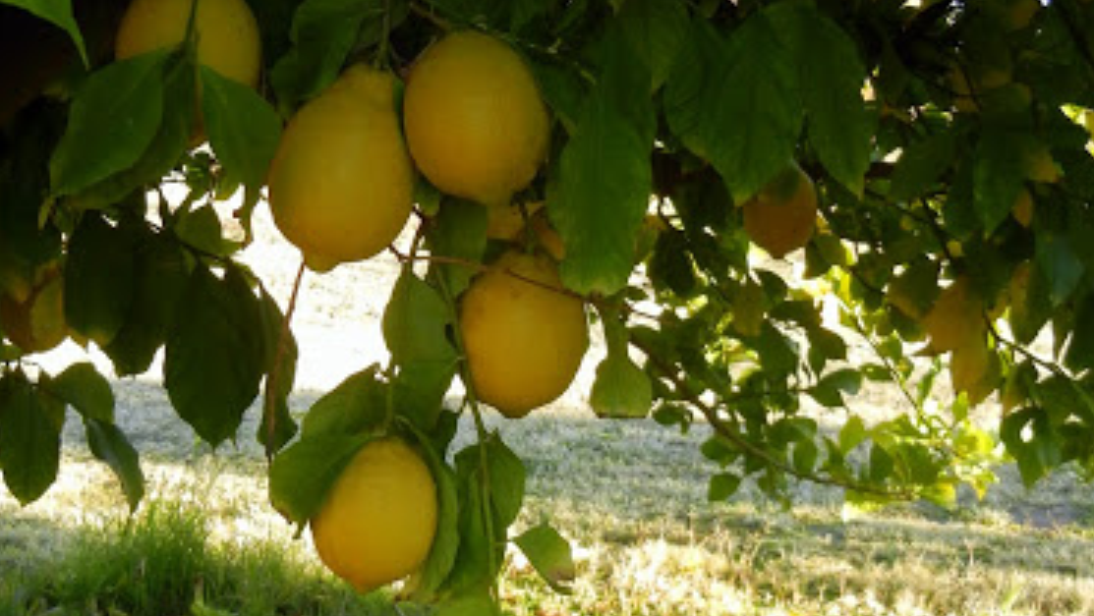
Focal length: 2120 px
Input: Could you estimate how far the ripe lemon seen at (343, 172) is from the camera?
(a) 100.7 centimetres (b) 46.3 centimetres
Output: a
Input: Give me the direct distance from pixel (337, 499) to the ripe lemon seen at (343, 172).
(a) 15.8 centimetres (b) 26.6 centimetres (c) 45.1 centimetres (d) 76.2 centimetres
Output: a
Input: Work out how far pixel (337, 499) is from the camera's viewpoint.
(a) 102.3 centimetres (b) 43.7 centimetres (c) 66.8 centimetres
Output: a
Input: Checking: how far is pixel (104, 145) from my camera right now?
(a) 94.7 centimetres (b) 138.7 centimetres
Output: a
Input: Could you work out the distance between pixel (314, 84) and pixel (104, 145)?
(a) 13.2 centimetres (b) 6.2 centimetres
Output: a
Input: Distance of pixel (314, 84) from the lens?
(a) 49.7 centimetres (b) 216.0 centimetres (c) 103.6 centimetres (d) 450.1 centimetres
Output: c
